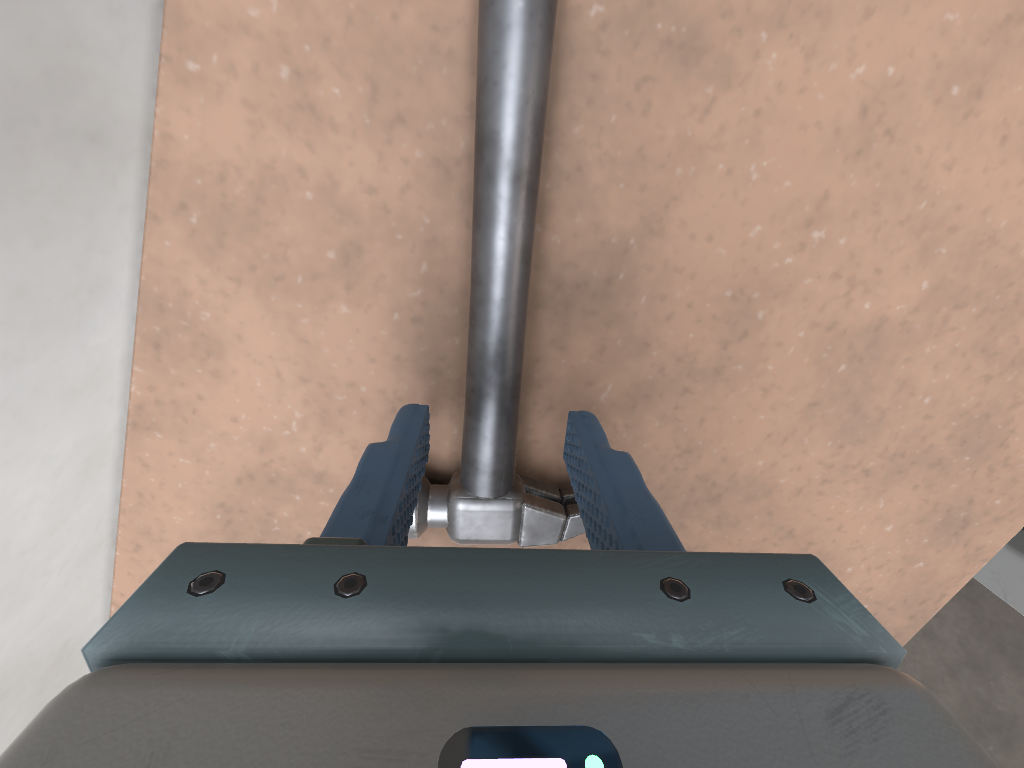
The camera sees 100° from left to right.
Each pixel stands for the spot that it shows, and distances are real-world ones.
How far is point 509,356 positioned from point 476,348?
12 millimetres

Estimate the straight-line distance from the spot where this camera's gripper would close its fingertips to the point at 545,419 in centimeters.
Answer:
3.1

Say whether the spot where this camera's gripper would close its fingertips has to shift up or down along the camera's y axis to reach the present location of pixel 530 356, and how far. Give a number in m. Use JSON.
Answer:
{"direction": "up", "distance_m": 0.029}

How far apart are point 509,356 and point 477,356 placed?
11 mm

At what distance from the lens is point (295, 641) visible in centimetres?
5.6

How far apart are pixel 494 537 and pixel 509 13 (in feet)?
0.57

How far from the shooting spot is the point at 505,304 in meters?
0.14

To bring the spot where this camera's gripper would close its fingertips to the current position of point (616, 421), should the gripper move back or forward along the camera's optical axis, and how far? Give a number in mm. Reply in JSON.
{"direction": "forward", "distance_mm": 26}

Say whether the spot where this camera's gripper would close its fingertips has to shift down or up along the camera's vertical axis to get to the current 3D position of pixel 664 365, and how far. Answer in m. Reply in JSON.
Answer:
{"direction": "up", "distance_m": 0.025}

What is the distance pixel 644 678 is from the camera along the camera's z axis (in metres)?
0.05

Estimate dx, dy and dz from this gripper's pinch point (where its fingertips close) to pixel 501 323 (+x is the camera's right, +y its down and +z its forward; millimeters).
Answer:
(2, -38, -16)

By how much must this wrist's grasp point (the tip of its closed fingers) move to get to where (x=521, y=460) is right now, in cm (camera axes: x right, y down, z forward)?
(1.0, 1.7, 3.1)

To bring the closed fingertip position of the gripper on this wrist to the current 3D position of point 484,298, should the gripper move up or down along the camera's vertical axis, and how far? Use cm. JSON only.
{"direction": "up", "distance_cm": 4.7}

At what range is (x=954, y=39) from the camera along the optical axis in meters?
0.14

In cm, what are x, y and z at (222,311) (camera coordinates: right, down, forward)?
(-11.0, -2.7, 16.3)

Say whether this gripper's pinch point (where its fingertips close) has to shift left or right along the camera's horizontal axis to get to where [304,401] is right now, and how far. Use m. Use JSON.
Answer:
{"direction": "left", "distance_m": 0.081}

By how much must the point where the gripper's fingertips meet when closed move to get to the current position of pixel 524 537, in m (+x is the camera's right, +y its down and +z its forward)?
(0.010, 0.047, 0.018)

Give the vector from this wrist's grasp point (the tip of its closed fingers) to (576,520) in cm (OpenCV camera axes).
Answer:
(3.2, 3.9, 1.8)

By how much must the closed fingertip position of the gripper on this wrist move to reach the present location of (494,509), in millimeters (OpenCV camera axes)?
(-2, 33, 11)

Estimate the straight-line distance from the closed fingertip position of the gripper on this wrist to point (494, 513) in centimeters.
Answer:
3.7
